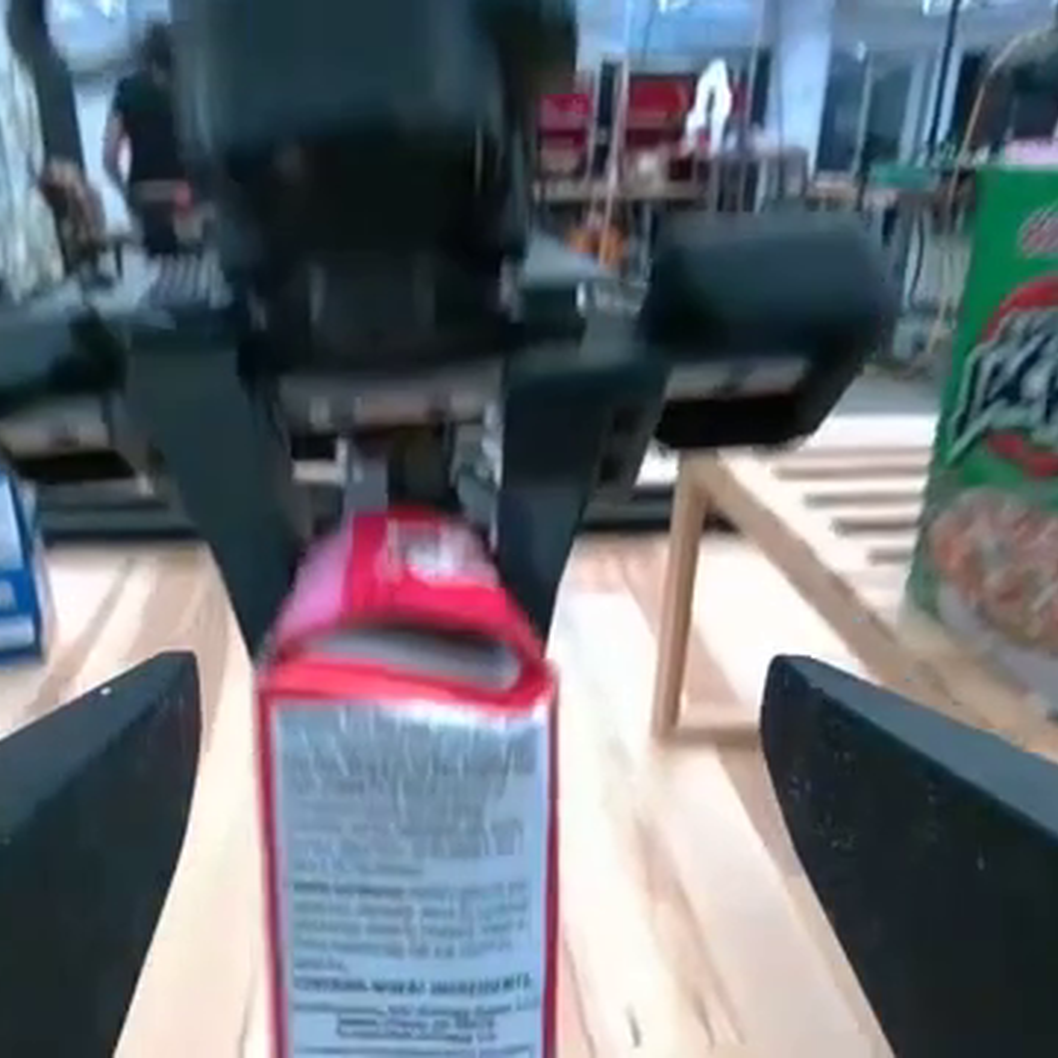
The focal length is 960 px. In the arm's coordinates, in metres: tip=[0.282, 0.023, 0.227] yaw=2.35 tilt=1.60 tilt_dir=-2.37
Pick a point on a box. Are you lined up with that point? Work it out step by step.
Box: at (404, 794)
Spot straight below the gripper: (489, 697)
Offset right in the image ≈ -0.010 m
Offset up in the image ≈ -0.011 m
Image right, in the arm's axes = (cos(yaw), sin(yaw)) = (cos(2.35), sin(2.35)) = (-0.703, 0.711)
Image up, in the arm's axes = (-sin(yaw), cos(yaw)) = (-0.711, -0.703)
Move = offset right × image right + offset up × image up = -0.010 × (-0.703, 0.711) + (-0.011) × (-0.711, -0.703) = (0.015, 0.001) m
Goal = tip + move = (0.282, 0.023) + (0.015, 0.001) = (0.297, 0.024) m
Length of the move = √(0.015² + 0.001²) = 0.015 m
Lined up (within 0.02 m)? 0.015 < 0.02, so yes
